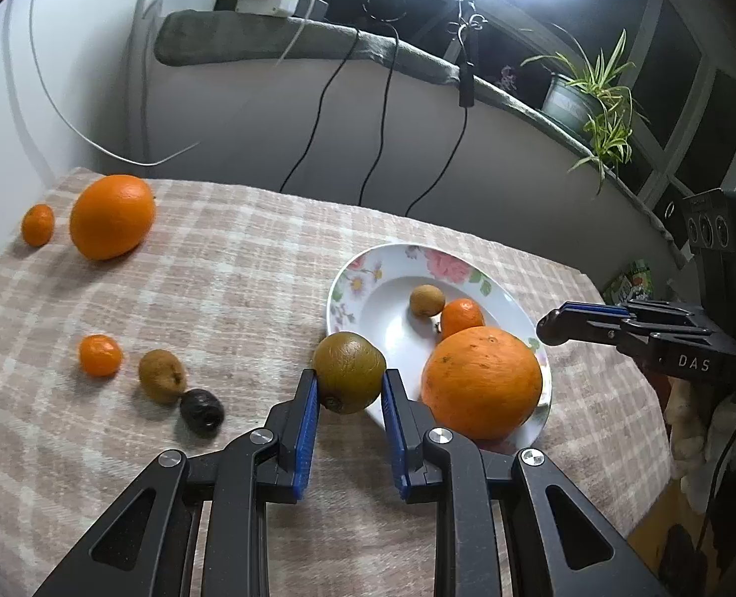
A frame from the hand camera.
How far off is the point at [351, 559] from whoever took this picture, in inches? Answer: 4.3 in
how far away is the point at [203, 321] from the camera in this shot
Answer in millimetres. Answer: 177 mm
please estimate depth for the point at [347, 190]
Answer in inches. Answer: 17.9 in
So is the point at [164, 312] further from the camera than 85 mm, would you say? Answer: yes
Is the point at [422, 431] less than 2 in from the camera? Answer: no
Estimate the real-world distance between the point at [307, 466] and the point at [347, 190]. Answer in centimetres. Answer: 43.5 cm
